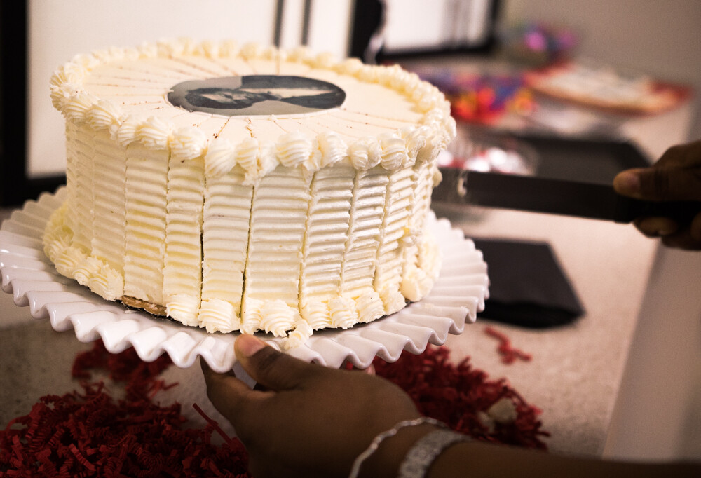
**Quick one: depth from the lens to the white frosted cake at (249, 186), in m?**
0.59m

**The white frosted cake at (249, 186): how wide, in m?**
0.22m

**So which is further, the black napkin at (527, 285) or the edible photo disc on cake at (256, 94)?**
the black napkin

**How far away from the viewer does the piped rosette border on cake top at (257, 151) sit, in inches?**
23in

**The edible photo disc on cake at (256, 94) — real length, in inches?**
5in

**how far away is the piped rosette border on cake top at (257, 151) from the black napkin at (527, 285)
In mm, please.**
431mm

